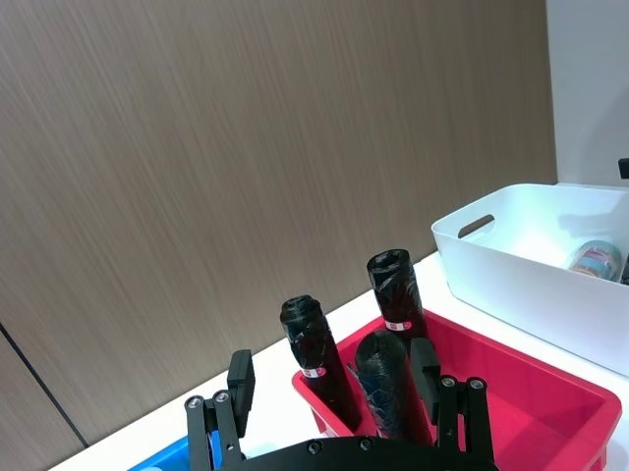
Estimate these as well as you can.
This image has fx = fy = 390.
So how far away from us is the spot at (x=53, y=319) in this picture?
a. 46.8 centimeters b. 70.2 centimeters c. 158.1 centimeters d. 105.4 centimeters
a.

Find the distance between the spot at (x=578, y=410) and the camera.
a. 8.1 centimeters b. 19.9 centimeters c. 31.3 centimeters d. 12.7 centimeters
c.

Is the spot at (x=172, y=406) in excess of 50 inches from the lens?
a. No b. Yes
a.

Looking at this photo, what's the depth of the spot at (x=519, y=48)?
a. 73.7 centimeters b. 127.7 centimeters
a.

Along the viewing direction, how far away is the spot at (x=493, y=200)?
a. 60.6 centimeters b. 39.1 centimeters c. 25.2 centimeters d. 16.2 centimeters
a.

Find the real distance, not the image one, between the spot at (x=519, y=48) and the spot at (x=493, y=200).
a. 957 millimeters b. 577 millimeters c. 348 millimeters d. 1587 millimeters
c.

